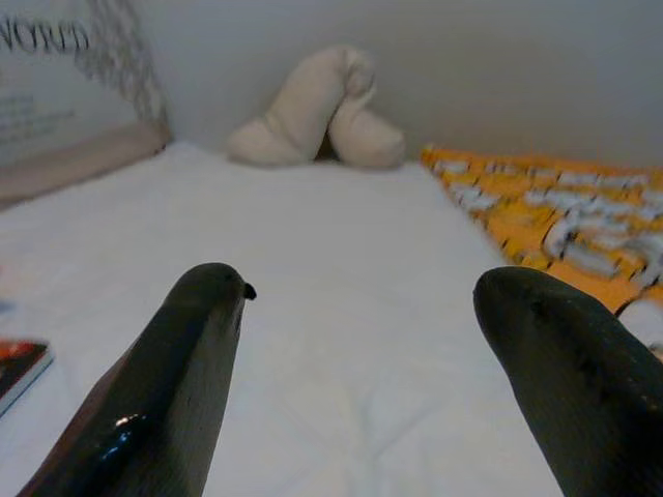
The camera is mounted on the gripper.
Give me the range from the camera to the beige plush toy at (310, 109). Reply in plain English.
Roughly 40.6 inches.
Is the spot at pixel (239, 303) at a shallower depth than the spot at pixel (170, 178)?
yep
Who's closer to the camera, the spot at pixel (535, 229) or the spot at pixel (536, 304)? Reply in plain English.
It's the spot at pixel (536, 304).
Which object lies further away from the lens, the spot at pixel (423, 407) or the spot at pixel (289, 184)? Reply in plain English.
My answer is the spot at pixel (289, 184).
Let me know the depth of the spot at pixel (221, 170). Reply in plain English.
Its depth is about 38.5 inches.
